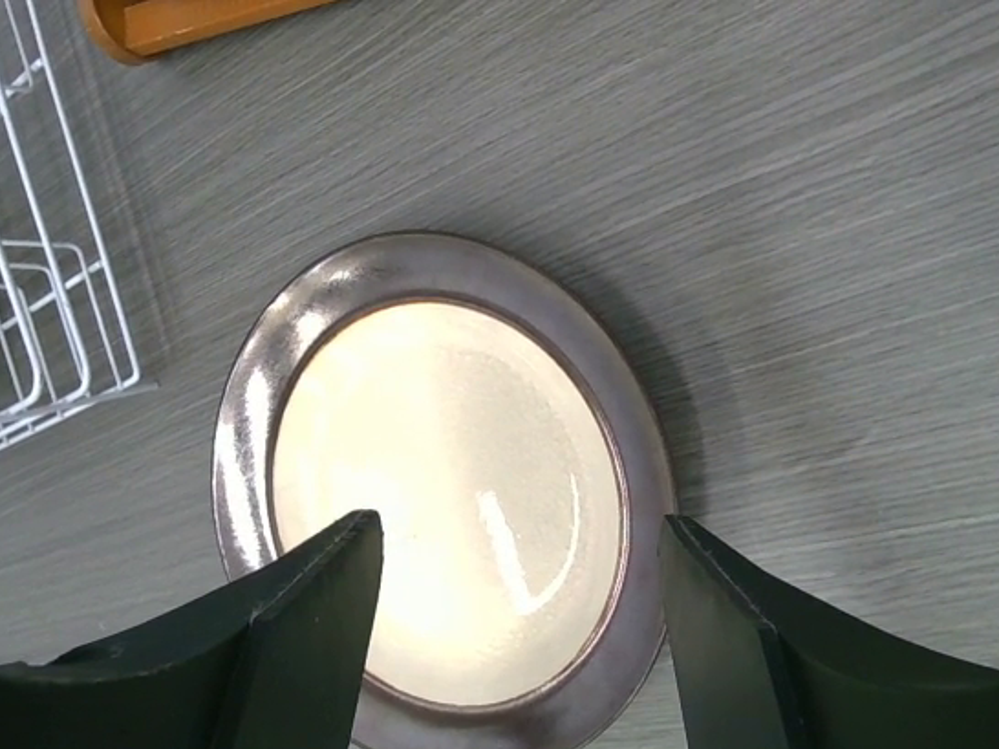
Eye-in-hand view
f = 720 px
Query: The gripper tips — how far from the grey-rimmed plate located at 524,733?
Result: 159 mm
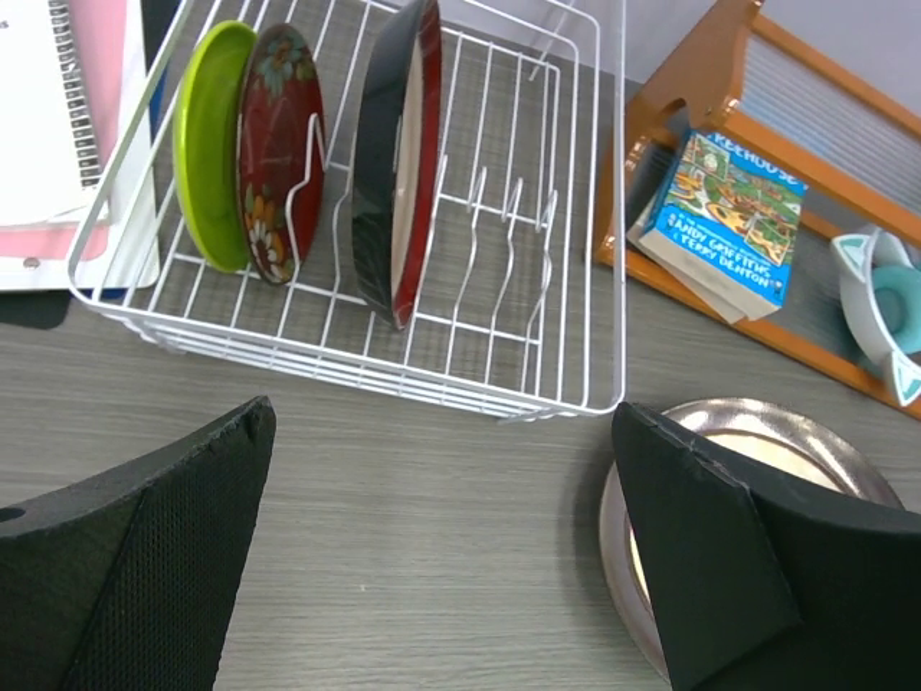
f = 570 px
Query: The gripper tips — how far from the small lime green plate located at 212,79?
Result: 256 mm
